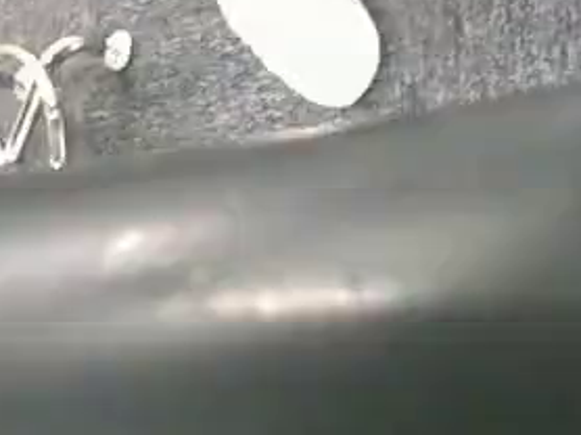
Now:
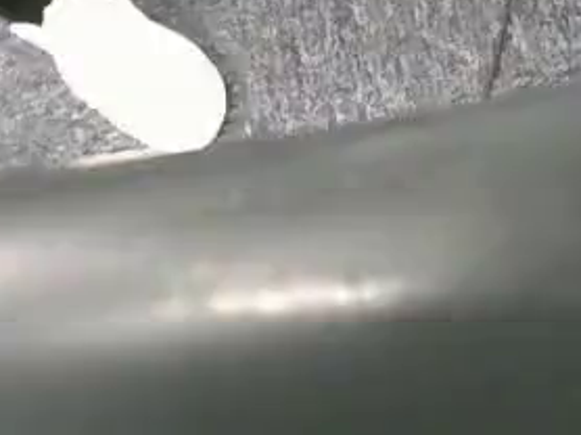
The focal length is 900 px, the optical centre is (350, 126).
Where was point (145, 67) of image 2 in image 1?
[303, 12]
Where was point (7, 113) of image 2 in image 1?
[166, 35]
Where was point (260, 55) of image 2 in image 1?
[420, 17]
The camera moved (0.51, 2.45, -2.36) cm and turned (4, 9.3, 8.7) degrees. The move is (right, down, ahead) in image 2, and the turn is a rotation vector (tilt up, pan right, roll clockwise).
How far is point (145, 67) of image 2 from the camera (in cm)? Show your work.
In image 1: (303, 12)
Lens distortion: small
Corrected for the turn = (303, 12) rotated by (-4, -9.3, -8.7) degrees = (143, 93)
Parallax in y = 93 − 67 = 26 px
Pixels from centre = 93 − 126 = -33 px
Depth = (focal length × move down − pixels from centre × move ahead) / parallax = (900 × 2.45 − (-33) × (-2.36)) / 26 = (2205 − 77.88) / 26 = 2127.12 / 26 = 81.8 cm
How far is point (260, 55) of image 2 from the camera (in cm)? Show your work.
In image 1: (420, 17)
Lens distortion: small
Corrected for the turn = (420, 17) rotated by (-4, -9.3, -8.7) degrees = (262, 82)
Parallax in y = 82 − 55 = 27 px
Pixels from centre = 82 − 126 = -44 px
Depth = (focal length × move down − pixels from centre × move ahead) / parallax = (900 × 2.45 − (-44) × (-2.36)) / 27 = (2205 − 103.84) / 27 = 2101.16 / 27 = 77.8 cm
